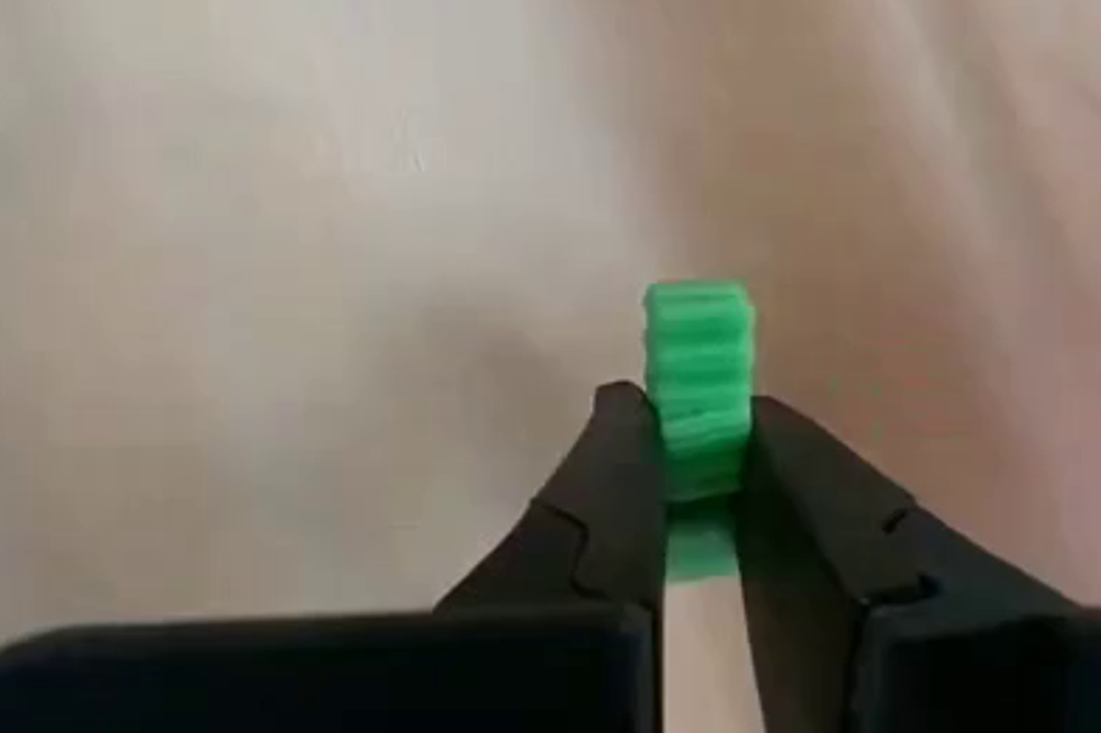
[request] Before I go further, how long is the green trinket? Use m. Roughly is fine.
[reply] Looks like 0.03 meters.
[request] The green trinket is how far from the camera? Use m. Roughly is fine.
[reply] The camera is 0.10 meters from the green trinket.
